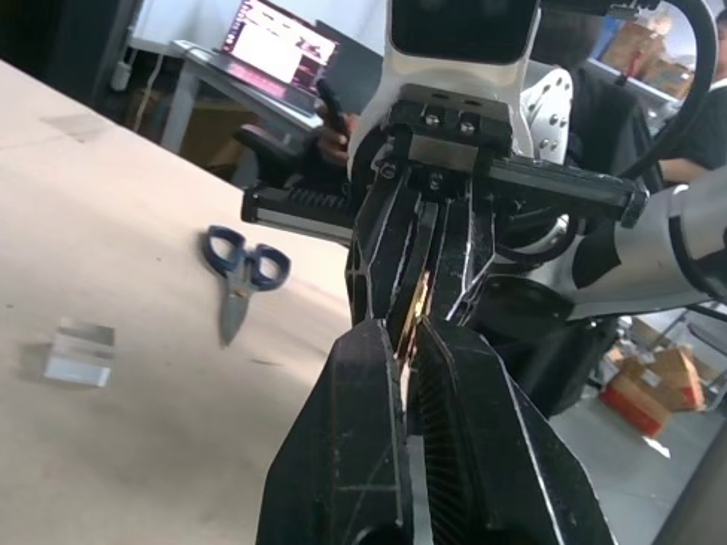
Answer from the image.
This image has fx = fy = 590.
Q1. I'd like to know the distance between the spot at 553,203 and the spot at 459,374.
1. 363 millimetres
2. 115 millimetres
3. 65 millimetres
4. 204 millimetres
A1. 2.

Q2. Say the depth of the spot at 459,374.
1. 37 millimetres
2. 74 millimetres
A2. 2.

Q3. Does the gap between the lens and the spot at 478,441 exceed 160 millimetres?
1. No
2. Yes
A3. 1.

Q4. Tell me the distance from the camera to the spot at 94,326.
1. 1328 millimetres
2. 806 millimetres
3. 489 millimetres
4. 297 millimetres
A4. 4.

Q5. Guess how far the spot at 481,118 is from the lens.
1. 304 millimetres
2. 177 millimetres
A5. 2.

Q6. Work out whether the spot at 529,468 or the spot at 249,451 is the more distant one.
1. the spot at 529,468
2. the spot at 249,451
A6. 2.

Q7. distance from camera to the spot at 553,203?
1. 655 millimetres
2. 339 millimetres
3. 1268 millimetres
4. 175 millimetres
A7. 4.

